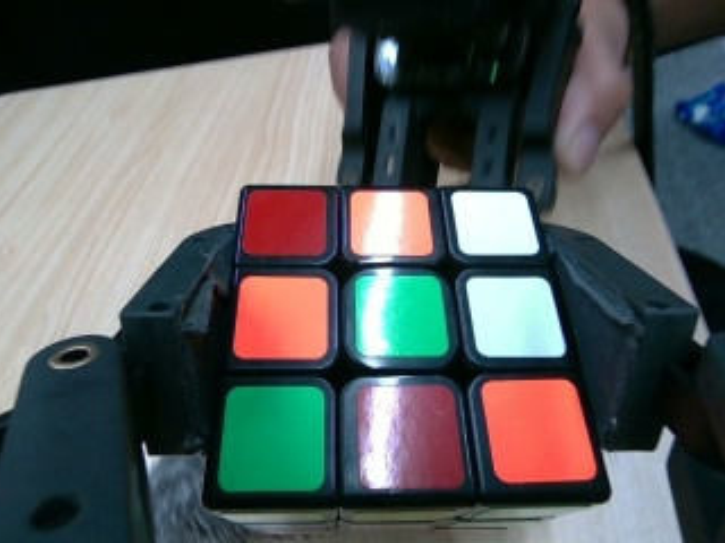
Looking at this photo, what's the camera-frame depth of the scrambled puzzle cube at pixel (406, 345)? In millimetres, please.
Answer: 84
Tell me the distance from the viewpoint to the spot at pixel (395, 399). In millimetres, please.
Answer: 79
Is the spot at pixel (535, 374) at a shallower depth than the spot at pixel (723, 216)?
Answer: yes
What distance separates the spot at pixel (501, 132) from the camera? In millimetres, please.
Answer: 147
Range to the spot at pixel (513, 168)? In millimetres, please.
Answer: 149
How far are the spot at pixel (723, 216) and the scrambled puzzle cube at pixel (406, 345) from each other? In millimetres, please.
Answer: 1298
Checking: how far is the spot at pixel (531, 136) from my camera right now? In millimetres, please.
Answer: 143
